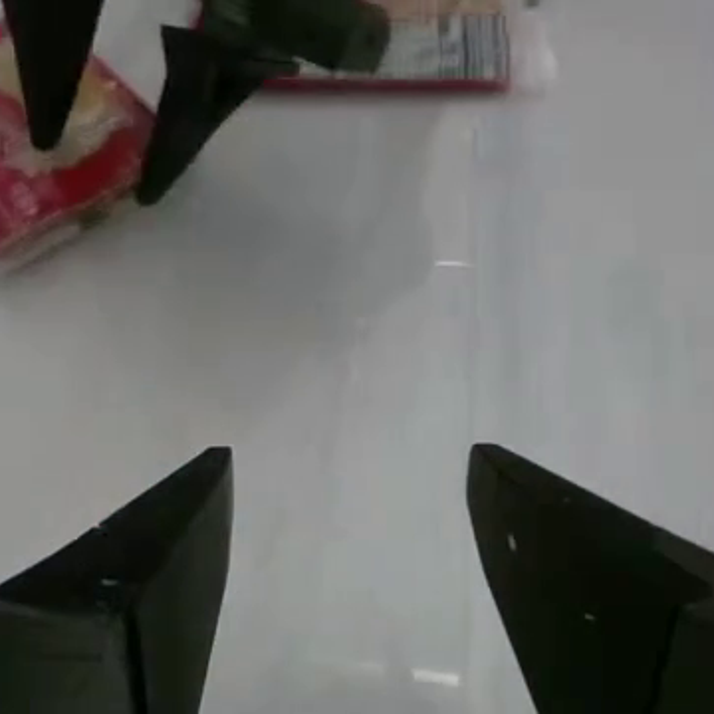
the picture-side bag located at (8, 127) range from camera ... 28.2cm
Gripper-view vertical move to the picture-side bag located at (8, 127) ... Up
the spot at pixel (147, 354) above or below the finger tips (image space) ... Above
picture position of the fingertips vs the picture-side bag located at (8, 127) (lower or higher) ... Lower
